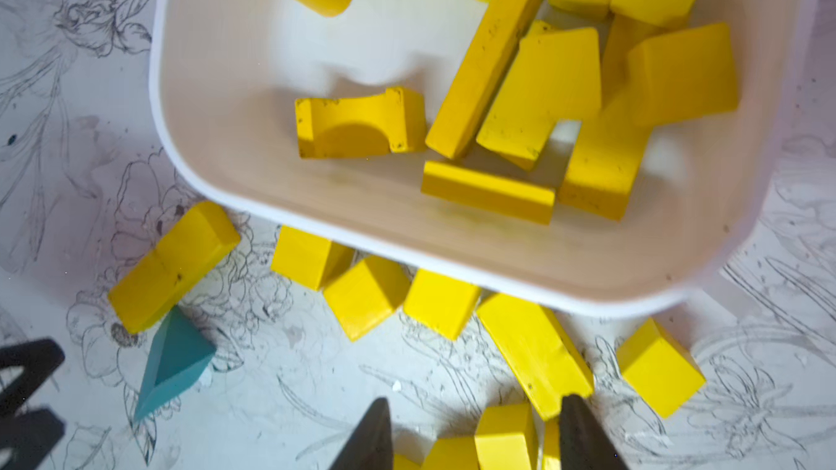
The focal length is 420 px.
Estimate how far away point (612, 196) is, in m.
0.188
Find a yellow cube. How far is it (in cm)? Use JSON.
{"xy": [660, 370], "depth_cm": 18.1}
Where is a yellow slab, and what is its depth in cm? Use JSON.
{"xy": [515, 0], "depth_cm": 18.0}
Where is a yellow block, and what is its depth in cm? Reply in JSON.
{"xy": [198, 242], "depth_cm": 24.5}
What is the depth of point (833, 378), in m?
0.189
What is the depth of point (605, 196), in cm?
18.8
